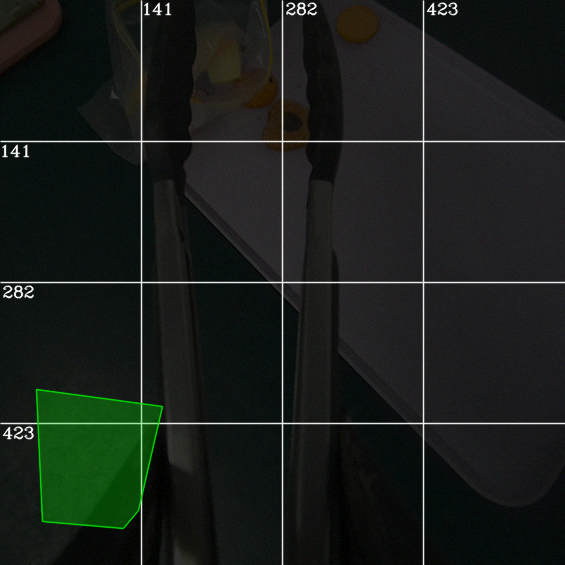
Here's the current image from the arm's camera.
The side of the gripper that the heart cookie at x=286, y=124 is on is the right.
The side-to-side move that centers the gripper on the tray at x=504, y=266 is 20.5 cm to the right.
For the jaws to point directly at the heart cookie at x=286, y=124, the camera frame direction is up.
